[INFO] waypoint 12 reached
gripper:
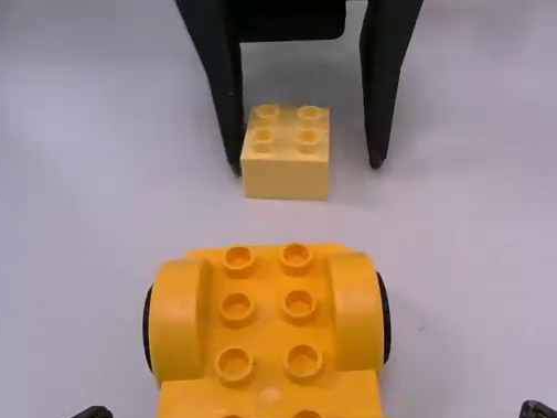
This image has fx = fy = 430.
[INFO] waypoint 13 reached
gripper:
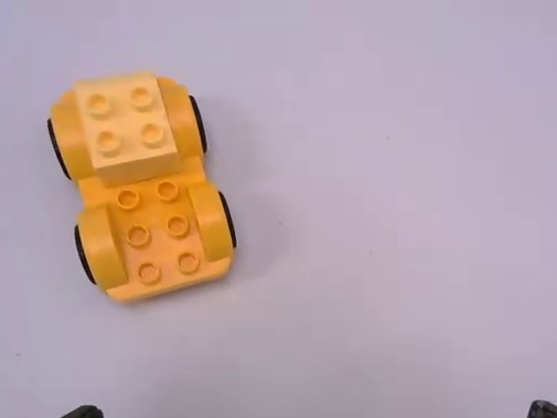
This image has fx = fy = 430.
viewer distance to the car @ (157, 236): 7.0 inches
